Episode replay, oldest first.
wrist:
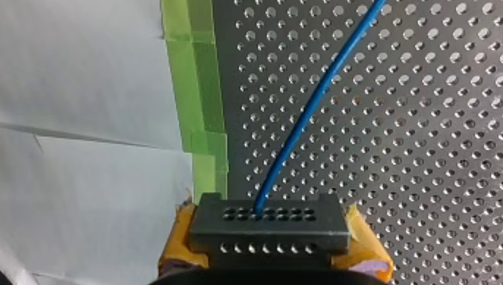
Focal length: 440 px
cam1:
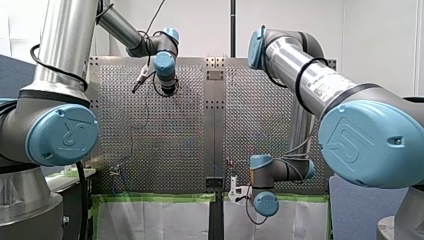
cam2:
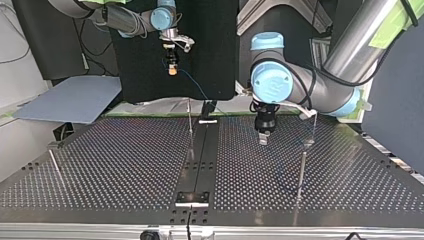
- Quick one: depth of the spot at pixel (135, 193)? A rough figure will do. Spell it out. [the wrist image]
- twenty-one inches
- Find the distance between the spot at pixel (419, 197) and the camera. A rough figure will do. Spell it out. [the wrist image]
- seventeen inches
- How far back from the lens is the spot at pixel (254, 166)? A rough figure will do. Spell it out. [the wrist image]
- eighteen inches
